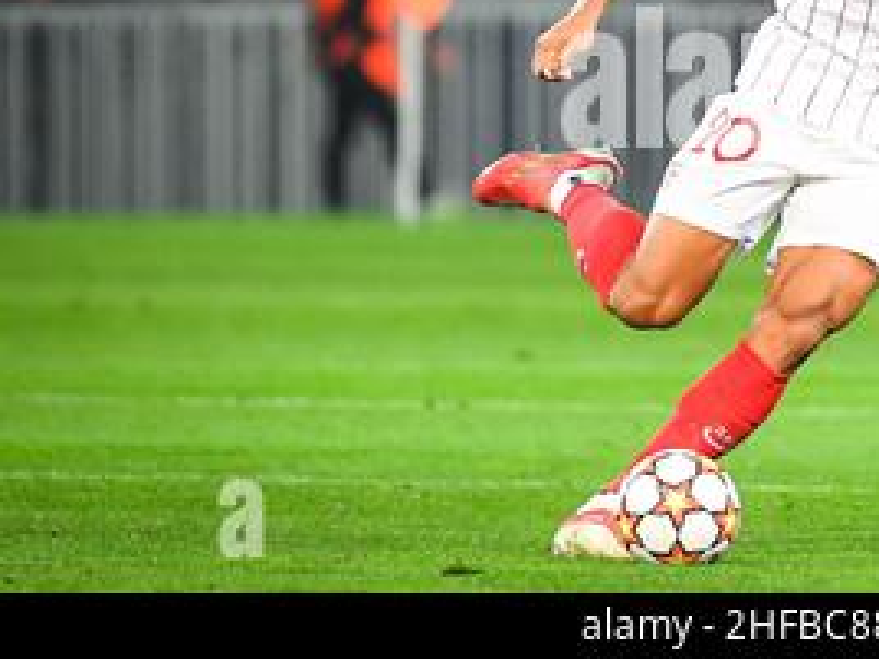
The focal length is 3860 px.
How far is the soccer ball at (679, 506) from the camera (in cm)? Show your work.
Edge pixels: (618, 506), (741, 506)
True span ~ 31.7 cm
Span in pixels = 741 - 618 = 123 px
Depth = focal length * true span / span in pixels = 3860 * 31.7 / 123 = 994.8 cm
